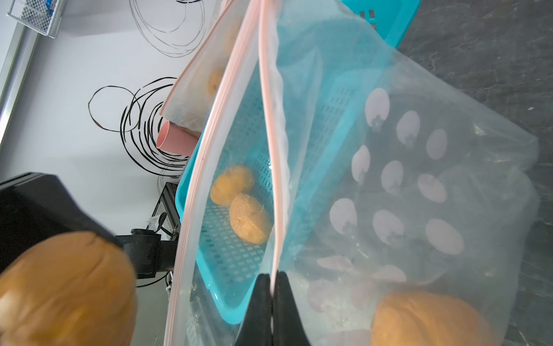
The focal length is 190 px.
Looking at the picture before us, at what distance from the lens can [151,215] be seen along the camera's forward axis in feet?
2.329

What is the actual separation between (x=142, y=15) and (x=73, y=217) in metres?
0.606

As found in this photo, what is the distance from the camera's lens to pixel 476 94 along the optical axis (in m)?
0.194

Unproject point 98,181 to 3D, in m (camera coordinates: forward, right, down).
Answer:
(0.586, -0.523, 0.025)

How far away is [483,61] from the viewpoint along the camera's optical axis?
0.197 meters

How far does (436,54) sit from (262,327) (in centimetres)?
31.3

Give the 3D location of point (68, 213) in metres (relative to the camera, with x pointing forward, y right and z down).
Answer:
(0.118, -0.124, 0.023)

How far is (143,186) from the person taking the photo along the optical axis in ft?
2.166

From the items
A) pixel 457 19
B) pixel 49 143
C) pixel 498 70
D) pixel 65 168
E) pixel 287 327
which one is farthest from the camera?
pixel 65 168

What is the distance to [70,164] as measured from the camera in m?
0.535

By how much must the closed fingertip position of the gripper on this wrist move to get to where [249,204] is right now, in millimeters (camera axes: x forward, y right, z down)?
(218, -36, -2)

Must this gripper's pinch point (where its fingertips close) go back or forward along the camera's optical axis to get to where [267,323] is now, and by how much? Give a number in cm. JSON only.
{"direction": "back", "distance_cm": 2.9}

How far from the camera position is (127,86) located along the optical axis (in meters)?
0.540

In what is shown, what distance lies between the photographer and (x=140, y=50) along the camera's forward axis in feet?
1.733

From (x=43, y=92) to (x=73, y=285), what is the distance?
0.623 m

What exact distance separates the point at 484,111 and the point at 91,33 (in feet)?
2.465

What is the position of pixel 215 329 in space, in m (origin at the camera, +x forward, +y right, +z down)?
(0.351, -0.100, 0.266)

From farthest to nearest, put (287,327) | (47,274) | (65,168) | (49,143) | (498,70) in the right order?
(65,168) > (49,143) > (498,70) > (47,274) > (287,327)

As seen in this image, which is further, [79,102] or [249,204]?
[79,102]

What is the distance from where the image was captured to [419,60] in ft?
0.781

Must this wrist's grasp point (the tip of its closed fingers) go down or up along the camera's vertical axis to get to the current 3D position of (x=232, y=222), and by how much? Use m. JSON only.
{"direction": "down", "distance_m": 0.025}

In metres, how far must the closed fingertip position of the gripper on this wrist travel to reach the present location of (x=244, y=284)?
0.173

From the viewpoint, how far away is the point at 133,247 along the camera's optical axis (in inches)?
14.87

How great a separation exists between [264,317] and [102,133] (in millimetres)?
694

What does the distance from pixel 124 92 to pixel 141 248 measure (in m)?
0.412

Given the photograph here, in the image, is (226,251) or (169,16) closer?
(226,251)

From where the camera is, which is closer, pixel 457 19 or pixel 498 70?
pixel 498 70
